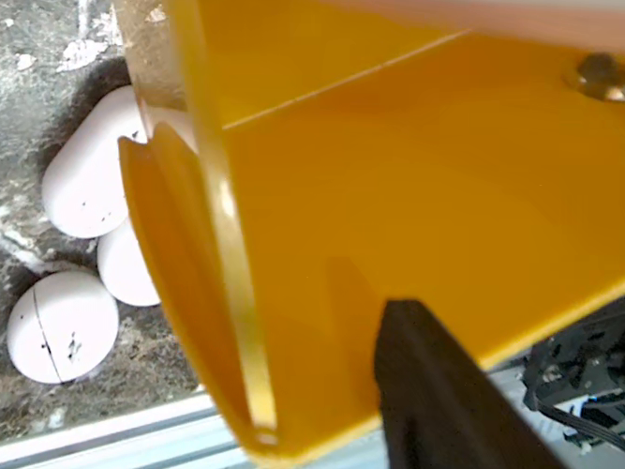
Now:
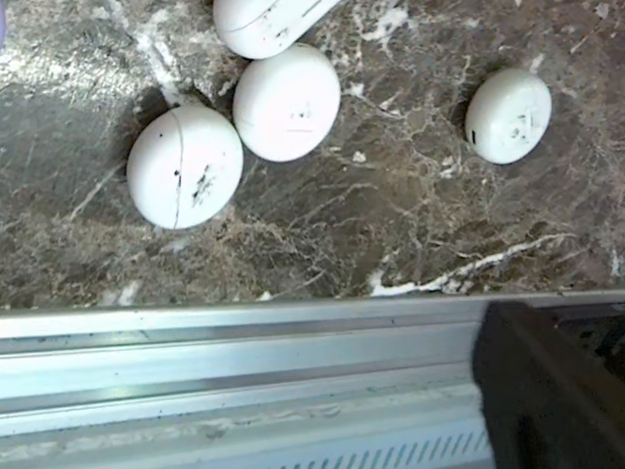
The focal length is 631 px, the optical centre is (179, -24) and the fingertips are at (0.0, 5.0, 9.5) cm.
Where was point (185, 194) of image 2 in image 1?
[59, 358]
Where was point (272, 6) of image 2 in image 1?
[86, 196]
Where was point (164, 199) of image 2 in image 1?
[40, 366]
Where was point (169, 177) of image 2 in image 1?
[38, 350]
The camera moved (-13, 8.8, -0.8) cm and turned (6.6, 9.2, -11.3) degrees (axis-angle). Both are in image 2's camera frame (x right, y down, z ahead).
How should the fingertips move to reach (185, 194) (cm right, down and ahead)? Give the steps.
Same point in image 1: (59, 358)
Lens distortion: small
With the camera's turn undone = (59, 358) rotated by (-6.6, -9.2, 11.3) degrees = (-157, 444)
Parallax in x = -157 - 185 = -342 px
Pixels from centre = -157 - 179 = -336 px
Depth = (focal length × move right - pixels from centre × move ahead) / parallax = (631 × (-13) - (-336) × (-0.8)) / (-342) = (-8203 - 268.8) / (-342) = -8471.8 / (-342) = 24.8 cm
Right of the camera ≈ 0.2 cm
Down from the camera ≈ 8.0 cm
Offset = (right, down, depth) - fingertips = (0.2, 8.0, 24.8) - (0.0, 5.0, 9.5) = (0.2, 3.0, 15.3) cm
Between the fingers? no
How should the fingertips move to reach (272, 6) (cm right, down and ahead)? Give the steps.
Same point in image 1: (86, 196)
Lens distortion: small
With the camera's turn undone = (86, 196) rotated by (-6.6, -9.2, 11.3) degrees = (-81, 257)
Parallax in x = -81 - 272 = -353 px
Pixels from centre = -81 - 179 = -260 px
Depth = (focal length × move right - pixels from centre × move ahead) / parallax = (631 × (-13) - (-260) × (-0.8)) / (-353) = (-8203 - 208) / (-353) = -8411 / (-353) = 23.8 cm
Right of the camera = (x - centre x) × depth / focal length = (272 - 179) × 23.8 / 631 = 3.5 cm
Down from the camera = (y - centre y) × depth / focal length = (6 - (-24)) × 23.8 / 631 = 1.1 cm
Offset = (right, down, depth) - fingertips = (3.5, 1.1, 23.8) - (0.0, 5.0, 9.5) = (3.5, -3.9, 14.3) cm
Between the fingers? no
